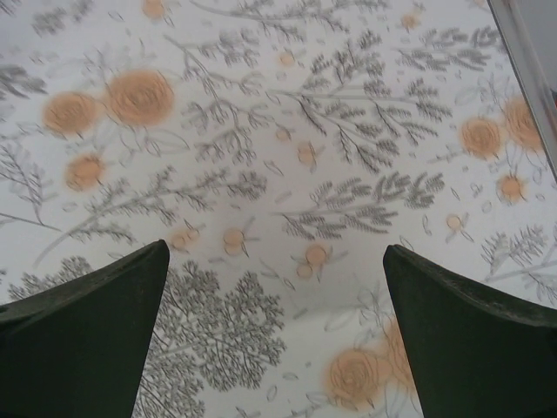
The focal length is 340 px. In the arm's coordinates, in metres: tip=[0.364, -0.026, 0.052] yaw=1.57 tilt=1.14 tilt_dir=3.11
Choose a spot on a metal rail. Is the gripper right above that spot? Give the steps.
Metal rail: pixel (531, 61)
Going straight down, the gripper lands at: (270, 263)
Offset right in the picture ~ 0.197 m
Offset up in the picture ~ 0.157 m
Picture right, in the arm's axes = (cos(yaw), sin(yaw)) = (cos(1.57), sin(1.57)) = (0.001, 1.000)
Picture up, in the arm's axes = (-sin(yaw), cos(yaw)) = (-1.000, 0.001)
Move = offset right * picture right + offset up * picture up = 0.197 * (0.001, 1.000) + 0.157 * (-1.000, 0.001) = (-0.157, 0.197) m
Target = tip + move = (0.364, -0.026) + (-0.157, 0.197) = (0.207, 0.171) m
Length of the move = sqrt((-0.157)**2 + 0.197**2) = 0.252 m
Lined up (within 0.02 m)? 0.252 >= 0.02, so no
